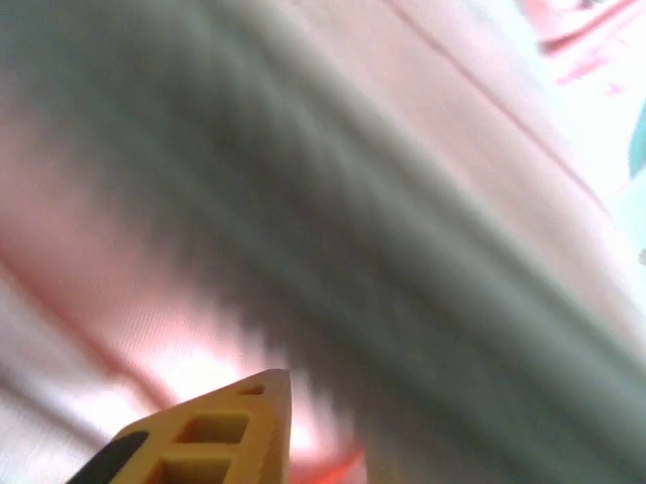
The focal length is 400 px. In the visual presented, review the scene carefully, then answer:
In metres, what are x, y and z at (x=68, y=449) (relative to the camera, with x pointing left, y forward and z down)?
(0.109, 0.170, 0.090)

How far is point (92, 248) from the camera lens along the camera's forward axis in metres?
0.154

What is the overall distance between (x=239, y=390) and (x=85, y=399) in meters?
0.128

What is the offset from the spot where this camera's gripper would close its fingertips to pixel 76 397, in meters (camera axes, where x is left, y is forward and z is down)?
(0.105, 0.073, 0.031)

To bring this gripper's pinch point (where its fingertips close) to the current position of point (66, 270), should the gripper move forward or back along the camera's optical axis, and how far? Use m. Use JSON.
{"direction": "forward", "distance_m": 0.058}

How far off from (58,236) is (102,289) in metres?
0.027

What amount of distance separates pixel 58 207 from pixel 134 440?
11.4 cm

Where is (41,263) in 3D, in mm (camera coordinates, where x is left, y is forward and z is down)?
(103, 145, 8)

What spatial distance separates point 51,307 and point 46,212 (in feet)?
0.123

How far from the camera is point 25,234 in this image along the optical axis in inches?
5.50

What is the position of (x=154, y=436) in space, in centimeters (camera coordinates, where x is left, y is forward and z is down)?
(2.7, 6.3, 3.1)

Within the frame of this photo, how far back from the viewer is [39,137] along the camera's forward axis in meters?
0.134

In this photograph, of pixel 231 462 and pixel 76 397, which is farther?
pixel 76 397

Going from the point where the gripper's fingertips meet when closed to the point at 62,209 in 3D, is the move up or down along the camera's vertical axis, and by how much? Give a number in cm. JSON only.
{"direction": "up", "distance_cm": 4.7}

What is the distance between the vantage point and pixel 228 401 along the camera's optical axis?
7.4cm

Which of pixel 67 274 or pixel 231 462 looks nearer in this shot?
pixel 231 462

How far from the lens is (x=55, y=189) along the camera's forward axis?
0.141 metres

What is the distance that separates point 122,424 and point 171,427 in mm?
141

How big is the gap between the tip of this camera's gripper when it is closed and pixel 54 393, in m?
0.133

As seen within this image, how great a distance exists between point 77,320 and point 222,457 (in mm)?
129

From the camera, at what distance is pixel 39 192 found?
0.455ft

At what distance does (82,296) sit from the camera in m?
0.156

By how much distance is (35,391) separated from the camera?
0.513 feet

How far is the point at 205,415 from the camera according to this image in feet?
0.235
